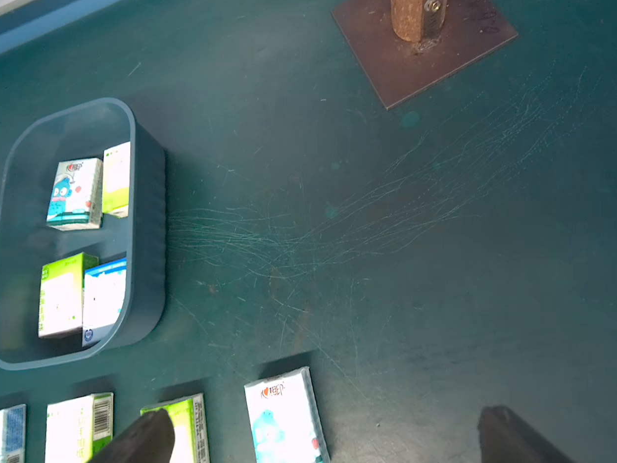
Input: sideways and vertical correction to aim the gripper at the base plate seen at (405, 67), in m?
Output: right 0.091, then up 0.088
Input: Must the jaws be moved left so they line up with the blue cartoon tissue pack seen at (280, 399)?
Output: Yes
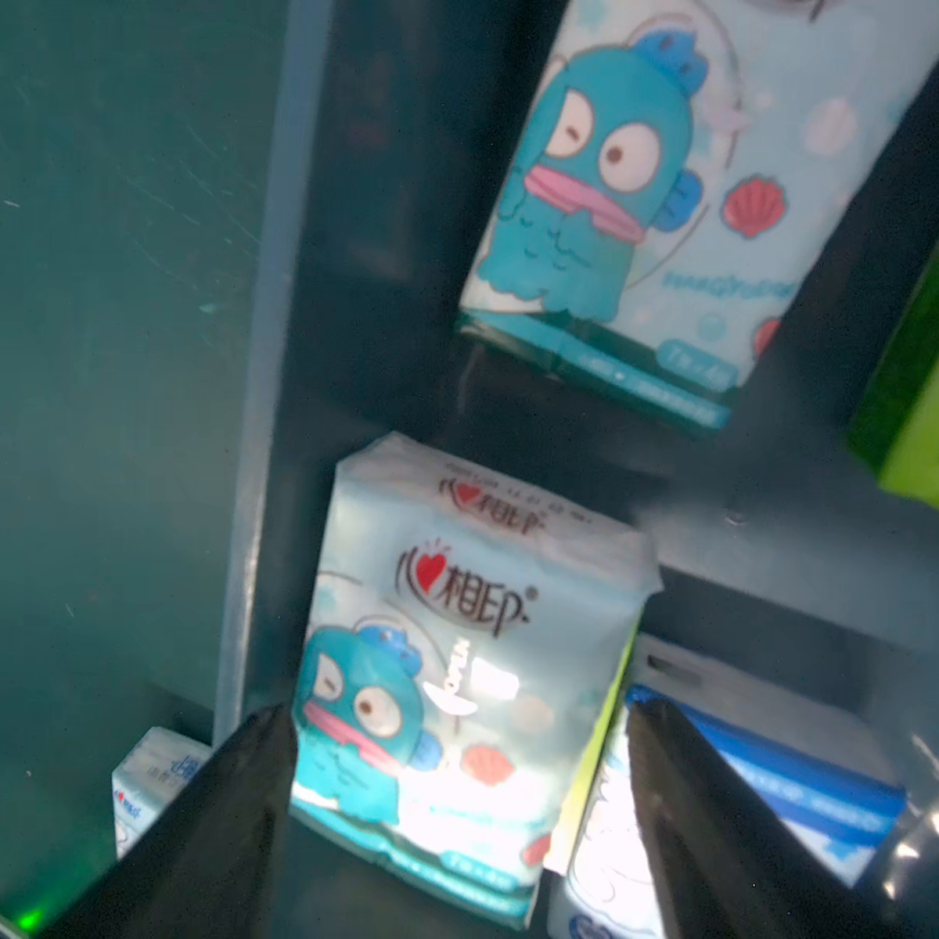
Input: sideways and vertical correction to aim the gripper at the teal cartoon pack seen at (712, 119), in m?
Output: right 0.039, then up 0.094
